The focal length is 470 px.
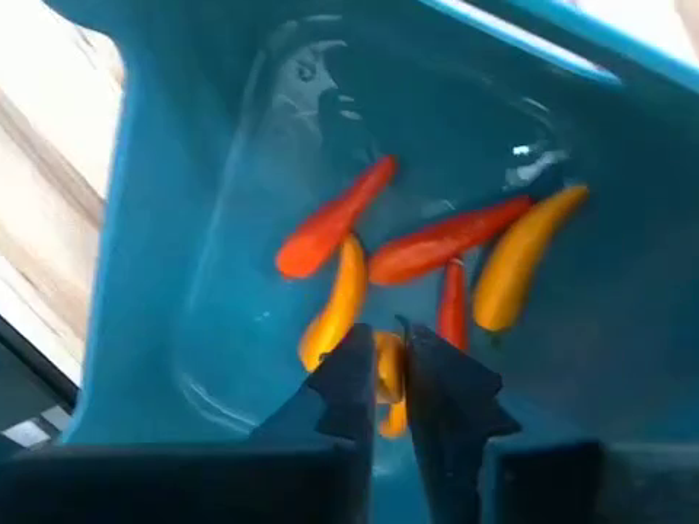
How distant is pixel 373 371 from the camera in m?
0.079

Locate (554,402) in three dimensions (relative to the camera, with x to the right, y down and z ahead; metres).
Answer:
(0.074, 0.051, 0.170)

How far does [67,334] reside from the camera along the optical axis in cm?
22.0

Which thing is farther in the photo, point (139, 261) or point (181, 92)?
point (139, 261)

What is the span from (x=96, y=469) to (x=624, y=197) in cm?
15.1

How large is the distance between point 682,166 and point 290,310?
5.32 inches

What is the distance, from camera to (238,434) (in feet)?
0.694

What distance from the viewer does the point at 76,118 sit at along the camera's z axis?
0.170 m

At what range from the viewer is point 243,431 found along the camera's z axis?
0.213m

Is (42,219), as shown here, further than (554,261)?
Yes

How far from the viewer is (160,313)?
0.574 ft

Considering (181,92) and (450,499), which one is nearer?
(450,499)

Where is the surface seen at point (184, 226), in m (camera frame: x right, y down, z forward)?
(-0.056, -0.012, 0.159)

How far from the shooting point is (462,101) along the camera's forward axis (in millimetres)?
139

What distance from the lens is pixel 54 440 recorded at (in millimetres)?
256

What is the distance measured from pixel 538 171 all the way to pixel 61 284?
19.8 centimetres

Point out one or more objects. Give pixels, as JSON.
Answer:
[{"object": "orange pepper", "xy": [385, 368]}]
